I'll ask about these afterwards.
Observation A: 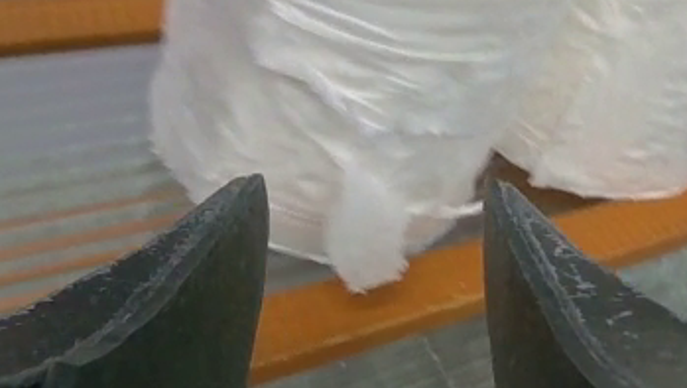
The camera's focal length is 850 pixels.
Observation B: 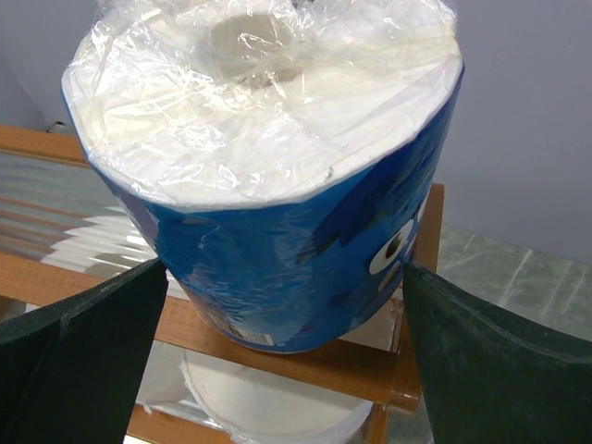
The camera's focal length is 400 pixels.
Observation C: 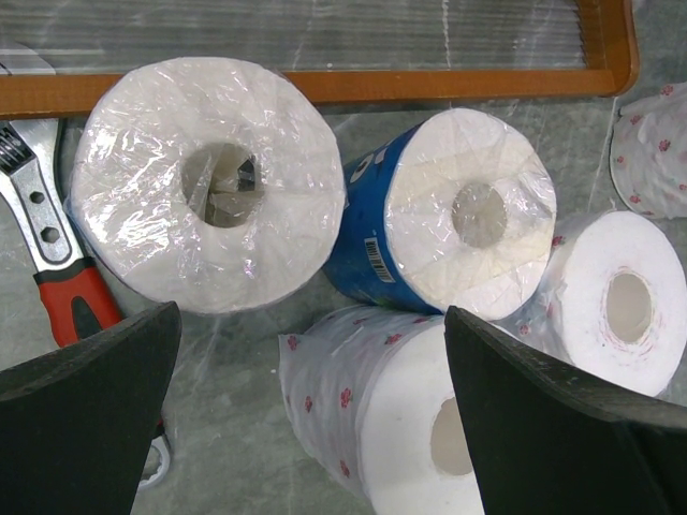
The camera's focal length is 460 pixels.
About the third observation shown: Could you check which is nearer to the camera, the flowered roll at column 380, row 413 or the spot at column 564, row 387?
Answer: spot at column 564, row 387
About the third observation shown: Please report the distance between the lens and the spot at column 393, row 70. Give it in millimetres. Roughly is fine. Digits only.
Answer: 340
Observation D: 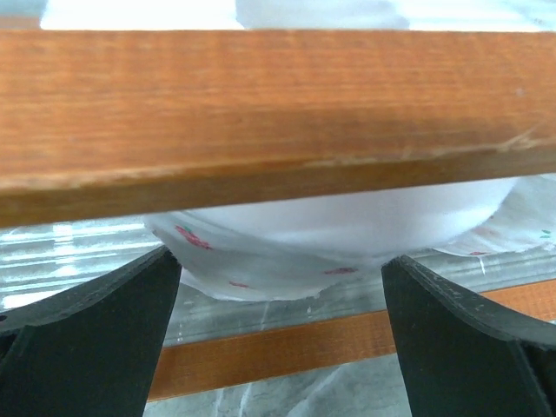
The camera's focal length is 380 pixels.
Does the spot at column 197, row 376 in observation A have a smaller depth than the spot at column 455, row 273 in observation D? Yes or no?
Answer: yes
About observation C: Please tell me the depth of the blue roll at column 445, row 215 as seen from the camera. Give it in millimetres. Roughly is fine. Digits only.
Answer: 232
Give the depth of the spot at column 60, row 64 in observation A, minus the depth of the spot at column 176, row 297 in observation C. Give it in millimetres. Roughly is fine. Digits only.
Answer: 233
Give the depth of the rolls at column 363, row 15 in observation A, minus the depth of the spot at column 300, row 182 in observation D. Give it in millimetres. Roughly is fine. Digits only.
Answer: 133
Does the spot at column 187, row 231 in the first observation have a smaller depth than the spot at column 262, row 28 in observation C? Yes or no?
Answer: yes
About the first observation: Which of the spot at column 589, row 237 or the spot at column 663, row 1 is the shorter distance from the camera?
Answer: spot at column 663, row 1
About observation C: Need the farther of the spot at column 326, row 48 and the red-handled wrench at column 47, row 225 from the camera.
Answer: spot at column 326, row 48
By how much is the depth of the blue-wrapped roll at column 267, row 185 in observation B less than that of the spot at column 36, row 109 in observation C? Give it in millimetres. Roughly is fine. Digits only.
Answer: 148
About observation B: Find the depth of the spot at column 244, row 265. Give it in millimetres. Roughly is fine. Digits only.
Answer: 95
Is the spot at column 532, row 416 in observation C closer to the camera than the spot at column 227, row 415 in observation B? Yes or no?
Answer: yes
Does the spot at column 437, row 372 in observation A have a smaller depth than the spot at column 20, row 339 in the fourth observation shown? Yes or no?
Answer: no
